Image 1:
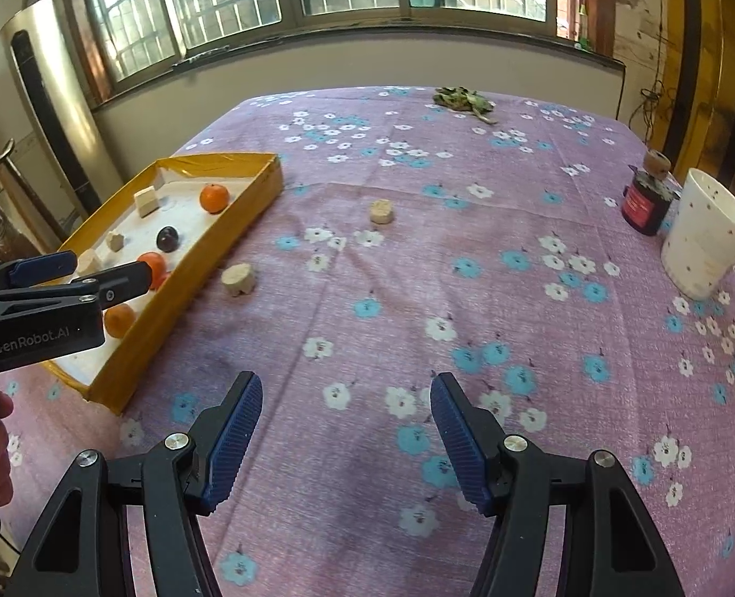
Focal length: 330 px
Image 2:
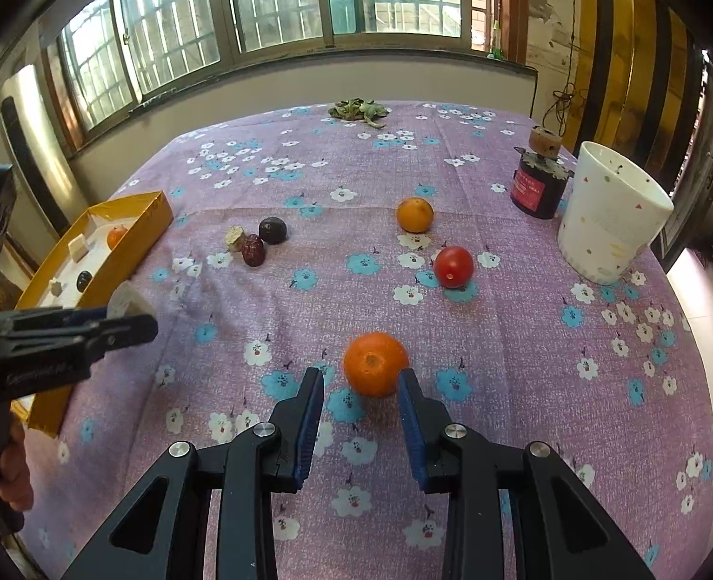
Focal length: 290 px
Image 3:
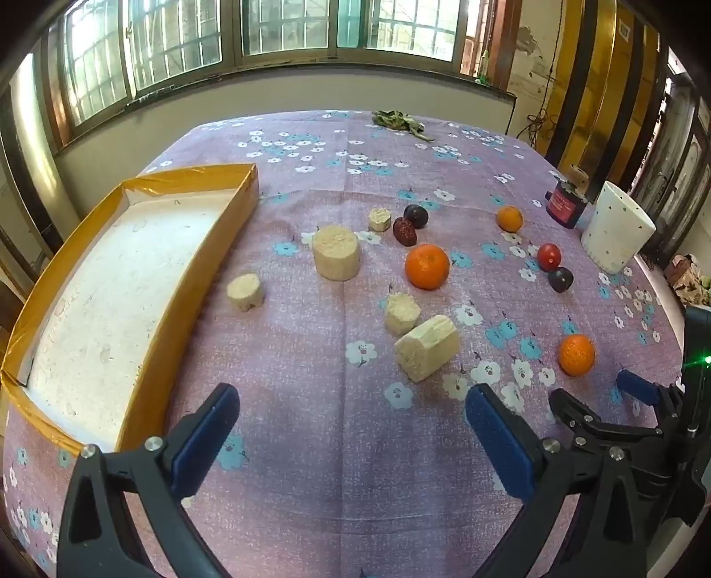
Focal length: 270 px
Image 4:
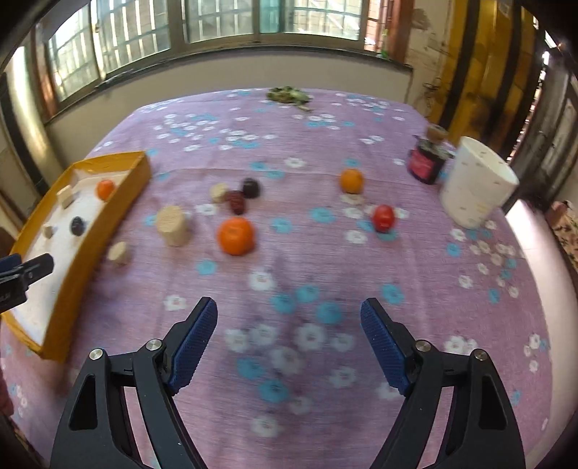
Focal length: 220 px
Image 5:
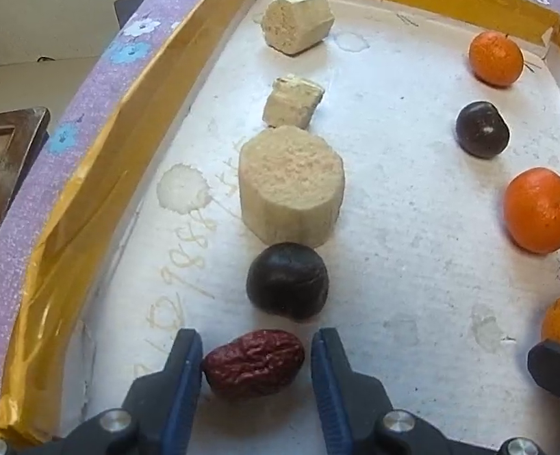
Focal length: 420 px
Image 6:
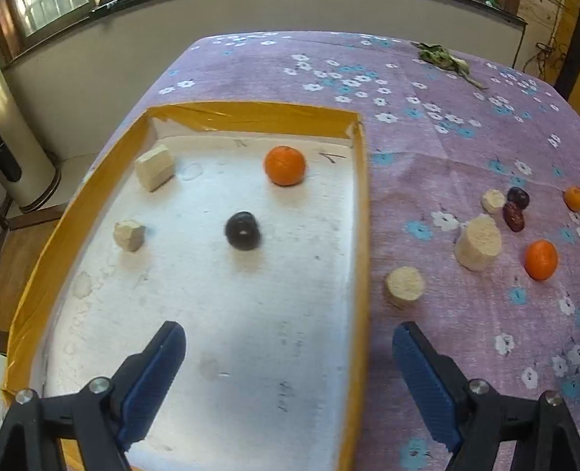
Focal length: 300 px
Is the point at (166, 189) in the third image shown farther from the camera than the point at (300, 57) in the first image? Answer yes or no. no
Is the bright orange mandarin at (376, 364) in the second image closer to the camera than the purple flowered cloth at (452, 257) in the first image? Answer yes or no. yes
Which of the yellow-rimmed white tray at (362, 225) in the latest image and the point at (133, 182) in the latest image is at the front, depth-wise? yellow-rimmed white tray at (362, 225) in the latest image
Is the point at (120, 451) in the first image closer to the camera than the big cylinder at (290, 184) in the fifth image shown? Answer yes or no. no
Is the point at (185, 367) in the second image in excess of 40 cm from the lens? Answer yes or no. no
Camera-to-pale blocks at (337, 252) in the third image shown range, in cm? 19.8
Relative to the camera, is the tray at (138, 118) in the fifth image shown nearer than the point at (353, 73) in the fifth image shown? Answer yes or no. yes
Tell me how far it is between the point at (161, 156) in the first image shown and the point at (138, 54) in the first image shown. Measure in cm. 72.7
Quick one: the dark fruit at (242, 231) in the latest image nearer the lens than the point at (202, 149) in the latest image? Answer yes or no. yes
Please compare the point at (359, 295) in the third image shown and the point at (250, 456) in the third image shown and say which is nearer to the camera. point at (250, 456) in the third image shown
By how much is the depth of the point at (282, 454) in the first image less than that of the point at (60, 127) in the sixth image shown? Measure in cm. 114.8
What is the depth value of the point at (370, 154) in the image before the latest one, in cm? 18.4
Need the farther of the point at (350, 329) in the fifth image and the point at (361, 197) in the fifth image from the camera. point at (361, 197) in the fifth image
